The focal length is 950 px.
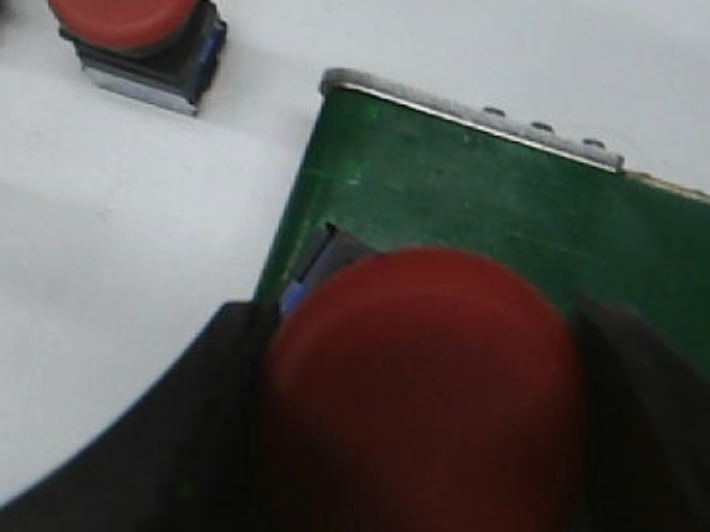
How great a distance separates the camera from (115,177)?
30.4 centimetres

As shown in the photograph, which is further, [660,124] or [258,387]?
[660,124]

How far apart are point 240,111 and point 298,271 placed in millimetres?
91

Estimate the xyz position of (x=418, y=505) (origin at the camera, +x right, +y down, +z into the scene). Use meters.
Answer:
(0.007, 0.026, 0.107)

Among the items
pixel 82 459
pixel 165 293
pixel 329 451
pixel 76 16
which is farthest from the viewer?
pixel 165 293

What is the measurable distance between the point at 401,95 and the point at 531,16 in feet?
0.34

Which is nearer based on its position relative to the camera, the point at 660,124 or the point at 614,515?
the point at 614,515

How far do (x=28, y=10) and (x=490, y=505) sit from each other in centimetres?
25.9

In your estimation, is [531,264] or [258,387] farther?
[531,264]

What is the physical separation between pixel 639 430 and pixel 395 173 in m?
0.15

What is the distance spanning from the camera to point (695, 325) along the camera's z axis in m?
0.24

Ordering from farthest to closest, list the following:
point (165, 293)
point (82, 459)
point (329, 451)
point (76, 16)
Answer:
point (165, 293) > point (76, 16) > point (329, 451) > point (82, 459)

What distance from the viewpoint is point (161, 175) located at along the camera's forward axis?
12.01 inches

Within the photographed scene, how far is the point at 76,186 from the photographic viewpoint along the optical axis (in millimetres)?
303

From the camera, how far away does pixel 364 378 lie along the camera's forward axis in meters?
0.11

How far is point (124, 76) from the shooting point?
0.926ft

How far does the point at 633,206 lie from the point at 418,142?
5.8 centimetres

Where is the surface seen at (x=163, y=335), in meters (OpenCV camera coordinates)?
(-0.058, 0.021, 0.300)

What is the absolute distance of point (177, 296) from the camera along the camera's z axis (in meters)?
0.30

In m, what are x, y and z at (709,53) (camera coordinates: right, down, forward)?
(0.124, -0.074, 0.320)

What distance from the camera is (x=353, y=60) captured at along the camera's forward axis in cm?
31.2

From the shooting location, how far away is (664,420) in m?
0.09
